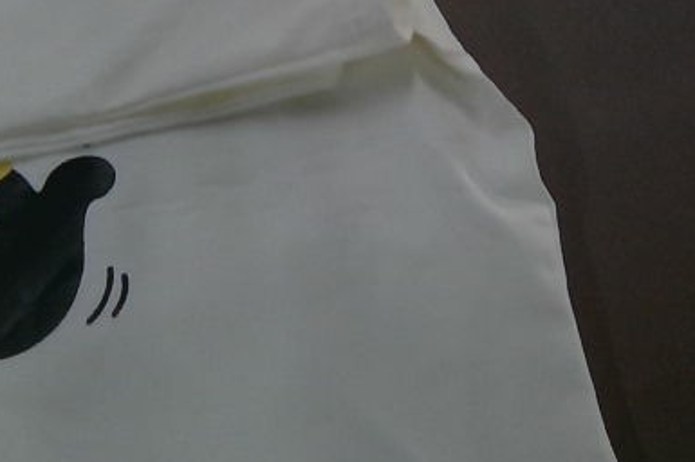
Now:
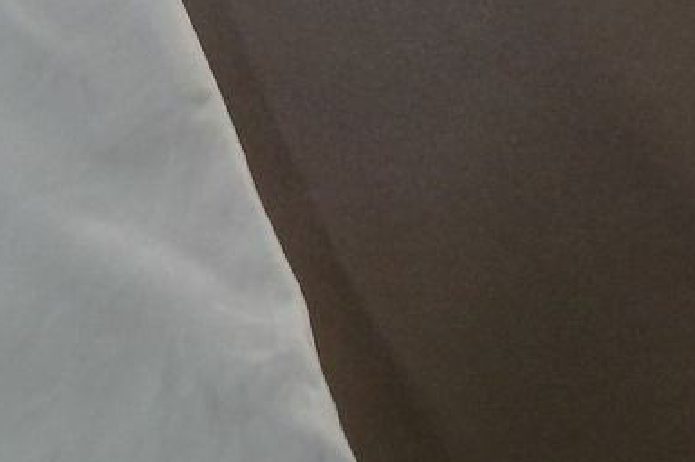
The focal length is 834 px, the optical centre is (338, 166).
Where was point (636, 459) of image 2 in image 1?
out of view
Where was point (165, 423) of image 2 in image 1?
out of view
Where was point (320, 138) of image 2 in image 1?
out of view
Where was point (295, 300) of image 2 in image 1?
out of view
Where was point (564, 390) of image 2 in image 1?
out of view
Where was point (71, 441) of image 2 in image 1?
out of view
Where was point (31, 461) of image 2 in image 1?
out of view
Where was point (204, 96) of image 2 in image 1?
out of view
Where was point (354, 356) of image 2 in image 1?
out of view
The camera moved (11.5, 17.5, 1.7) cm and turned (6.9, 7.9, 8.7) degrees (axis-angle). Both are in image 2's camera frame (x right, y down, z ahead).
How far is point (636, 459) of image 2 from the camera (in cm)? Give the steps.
In image 1: out of view, so can't triangulate
Depth by eye ≈ 16.2 cm
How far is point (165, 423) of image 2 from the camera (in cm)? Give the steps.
In image 1: out of view, so can't triangulate
Depth by eye ≈ 17.6 cm
